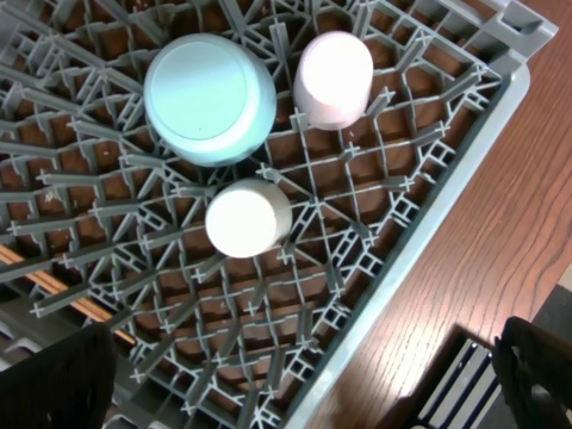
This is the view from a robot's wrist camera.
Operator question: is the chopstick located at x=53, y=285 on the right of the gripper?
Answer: no
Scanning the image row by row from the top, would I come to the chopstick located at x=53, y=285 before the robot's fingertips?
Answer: Yes.
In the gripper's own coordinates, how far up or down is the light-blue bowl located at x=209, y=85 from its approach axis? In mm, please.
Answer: The up/down move of the end effector in its own frame that lines it up with the light-blue bowl located at x=209, y=85 is 35 millimetres up.
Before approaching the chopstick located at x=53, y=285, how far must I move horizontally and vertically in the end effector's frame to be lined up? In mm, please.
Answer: In gripper coordinates, pointing the fingers straight at the chopstick located at x=53, y=285 calls for a shift of 267 millimetres left and 172 millimetres down.
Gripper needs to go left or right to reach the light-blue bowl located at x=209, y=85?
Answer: With the gripper as reference, the light-blue bowl located at x=209, y=85 sits to the left.
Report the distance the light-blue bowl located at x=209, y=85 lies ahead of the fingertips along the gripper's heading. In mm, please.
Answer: The forward distance from the fingertips along the tool axis to the light-blue bowl located at x=209, y=85 is 261 millimetres.
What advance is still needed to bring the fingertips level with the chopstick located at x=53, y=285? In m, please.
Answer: For the fingertips to be even with the chopstick located at x=53, y=285, the arm must advance 0.270 metres.
